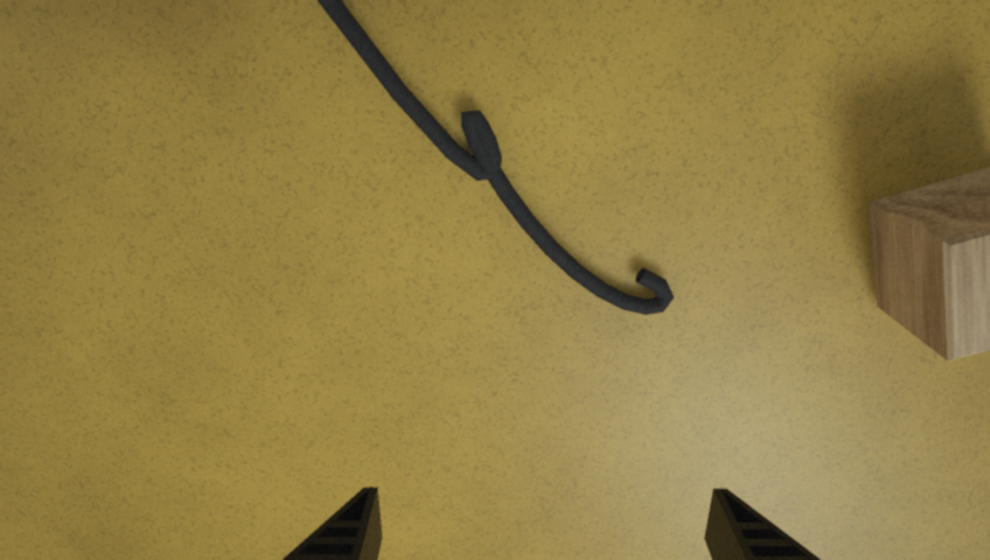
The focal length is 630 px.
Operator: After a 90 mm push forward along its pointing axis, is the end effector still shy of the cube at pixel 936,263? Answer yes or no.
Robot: no
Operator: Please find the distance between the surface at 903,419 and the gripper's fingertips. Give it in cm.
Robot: 17.0 cm
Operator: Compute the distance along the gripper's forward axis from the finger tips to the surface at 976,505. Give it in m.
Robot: 0.090 m
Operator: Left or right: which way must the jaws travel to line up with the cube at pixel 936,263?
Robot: right
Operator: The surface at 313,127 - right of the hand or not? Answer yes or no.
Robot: no
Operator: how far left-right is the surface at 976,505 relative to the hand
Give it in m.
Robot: 0.178 m to the right
